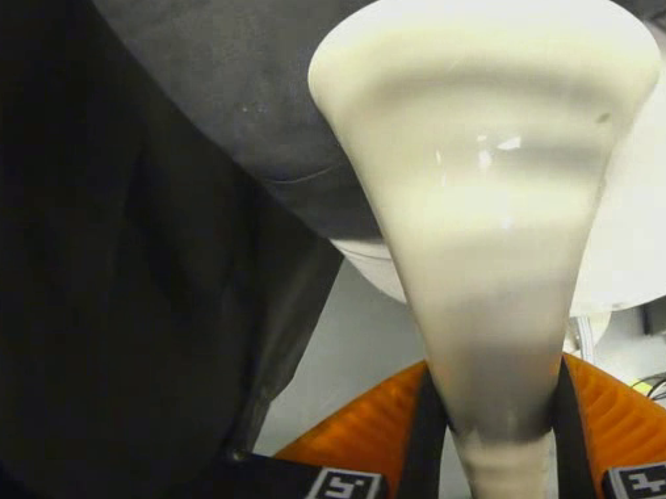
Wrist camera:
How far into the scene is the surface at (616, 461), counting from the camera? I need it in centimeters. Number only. 7
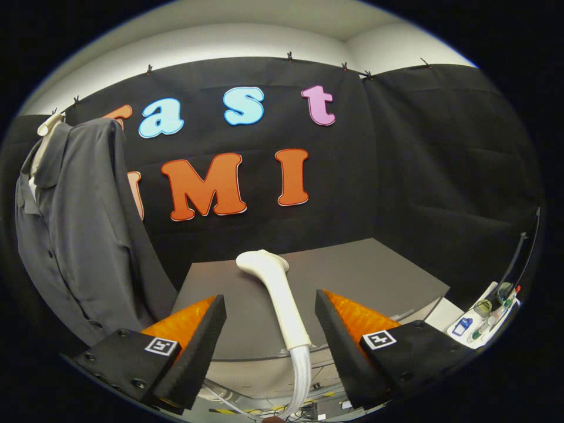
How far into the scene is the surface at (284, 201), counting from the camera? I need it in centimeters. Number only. 105
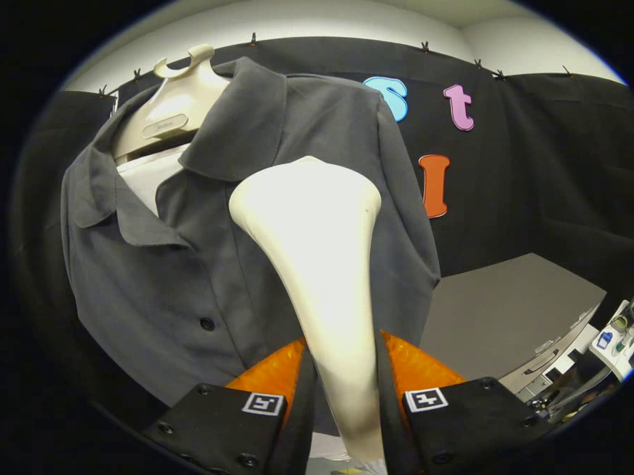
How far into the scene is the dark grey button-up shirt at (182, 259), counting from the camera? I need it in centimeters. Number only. 18
